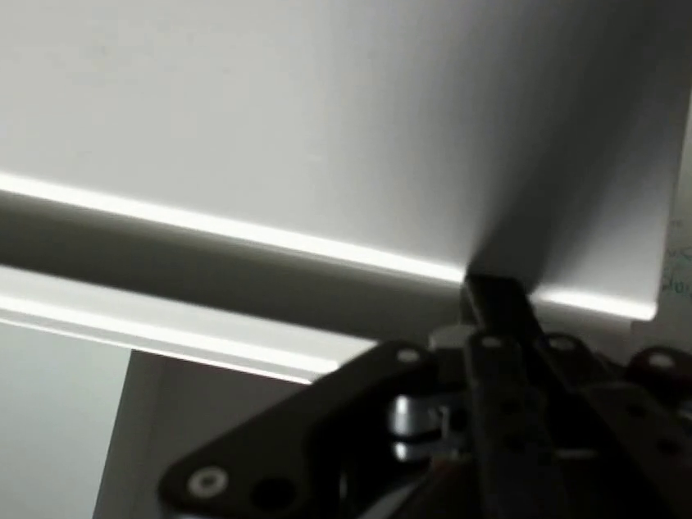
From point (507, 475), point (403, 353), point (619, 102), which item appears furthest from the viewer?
point (619, 102)

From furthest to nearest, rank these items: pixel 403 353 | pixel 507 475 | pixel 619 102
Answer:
1. pixel 619 102
2. pixel 403 353
3. pixel 507 475

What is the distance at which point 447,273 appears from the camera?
0.167m

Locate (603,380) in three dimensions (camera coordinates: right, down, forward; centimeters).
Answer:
(4.8, 2.2, 10.9)

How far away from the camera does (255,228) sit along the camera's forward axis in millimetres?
168

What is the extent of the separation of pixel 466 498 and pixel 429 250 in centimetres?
9.0

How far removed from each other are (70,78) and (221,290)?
0.070 meters

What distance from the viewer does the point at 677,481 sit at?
78mm

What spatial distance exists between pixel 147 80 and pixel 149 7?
19 millimetres

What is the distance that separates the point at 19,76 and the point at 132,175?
4.0cm

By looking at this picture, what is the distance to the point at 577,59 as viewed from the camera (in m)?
0.159

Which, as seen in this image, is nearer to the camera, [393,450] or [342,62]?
[393,450]

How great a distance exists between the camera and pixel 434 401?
4.73 inches

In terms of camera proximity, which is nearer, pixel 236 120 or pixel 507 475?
pixel 507 475

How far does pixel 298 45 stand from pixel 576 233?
0.301ft

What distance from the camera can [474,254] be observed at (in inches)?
6.55

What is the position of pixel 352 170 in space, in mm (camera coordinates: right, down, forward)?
(2, -25, 166)

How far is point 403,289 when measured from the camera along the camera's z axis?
16.8 centimetres

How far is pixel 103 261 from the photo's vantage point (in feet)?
0.558

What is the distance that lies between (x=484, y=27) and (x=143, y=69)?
9.2cm

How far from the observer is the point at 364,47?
0.534ft

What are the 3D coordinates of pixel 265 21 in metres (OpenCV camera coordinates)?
(-0.022, -0.064, 0.163)

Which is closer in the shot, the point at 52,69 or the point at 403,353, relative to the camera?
the point at 403,353
